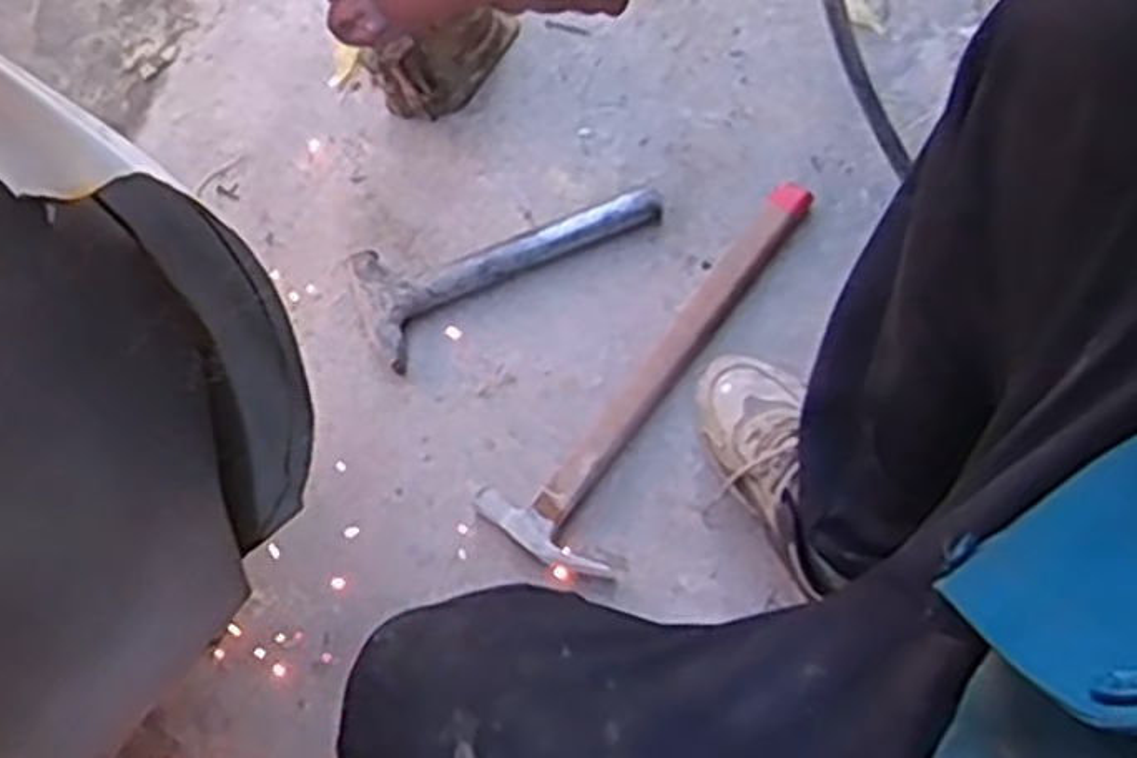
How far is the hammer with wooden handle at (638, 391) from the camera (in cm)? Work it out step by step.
Edge pixels: (811, 193), (490, 522)
Physical size across the view ≈ 39.7 cm
Size in pixels = √((811 − 490)² + (522 − 193)²) = 460 px
Focal length ≈ 1160 px
Distance from the camera = focal length × physical size ÷ size in pixels = 1160 × 39.7 ÷ 460 = 100.1 cm
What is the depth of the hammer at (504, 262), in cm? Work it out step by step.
Edge pixels: (354, 287), (661, 218)
Physical size across the view ≈ 29.1 cm
Size in pixels = √((661 − 354)² + (287 − 218)²) = 315 px
Distance from the camera = focal length × physical size ÷ size in pixels = 1160 × 29.1 ÷ 315 = 107.2 cm
